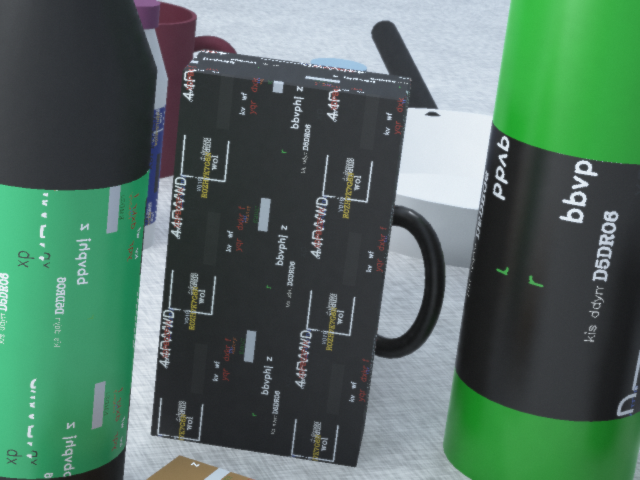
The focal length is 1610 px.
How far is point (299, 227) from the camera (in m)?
0.679
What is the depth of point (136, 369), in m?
0.784
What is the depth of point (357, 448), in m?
0.707
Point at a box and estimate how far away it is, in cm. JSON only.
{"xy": [277, 254], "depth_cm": 68.4}
